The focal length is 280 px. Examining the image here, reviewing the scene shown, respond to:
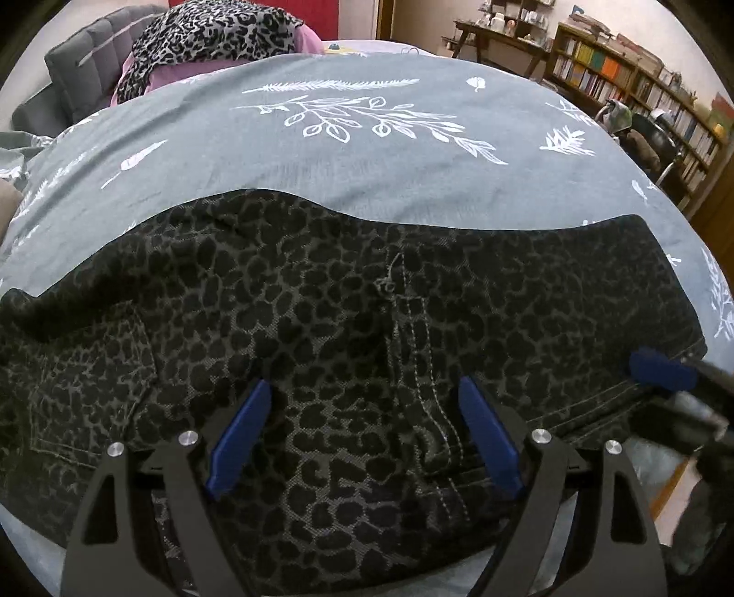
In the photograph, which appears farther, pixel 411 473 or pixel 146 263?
pixel 146 263

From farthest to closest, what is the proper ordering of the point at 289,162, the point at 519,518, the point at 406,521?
the point at 289,162
the point at 406,521
the point at 519,518

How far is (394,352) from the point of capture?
117 millimetres

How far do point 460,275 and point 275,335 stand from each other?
9.0 cm

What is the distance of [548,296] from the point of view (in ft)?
0.421

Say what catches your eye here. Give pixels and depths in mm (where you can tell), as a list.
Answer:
- grey bedspread (367, 152): 247 mm
- pants (348, 331): 127 mm
- spotted blanket (211, 32)

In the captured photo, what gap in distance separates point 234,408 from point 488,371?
104 mm

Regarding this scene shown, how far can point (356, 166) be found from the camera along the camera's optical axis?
231 millimetres

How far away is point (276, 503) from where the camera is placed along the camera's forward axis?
8.3 cm

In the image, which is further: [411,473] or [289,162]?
[289,162]

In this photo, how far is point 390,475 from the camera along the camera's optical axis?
0.319ft

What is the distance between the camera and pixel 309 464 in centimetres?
9.8

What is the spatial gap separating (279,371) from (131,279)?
0.102 metres

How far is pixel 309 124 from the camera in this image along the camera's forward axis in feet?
0.915

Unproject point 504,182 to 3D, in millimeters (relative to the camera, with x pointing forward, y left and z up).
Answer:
(244, -144, 124)

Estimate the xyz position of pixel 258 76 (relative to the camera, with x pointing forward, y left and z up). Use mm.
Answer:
(362, 190, 414)

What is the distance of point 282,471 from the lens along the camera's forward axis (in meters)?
0.094

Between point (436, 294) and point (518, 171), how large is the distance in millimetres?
248
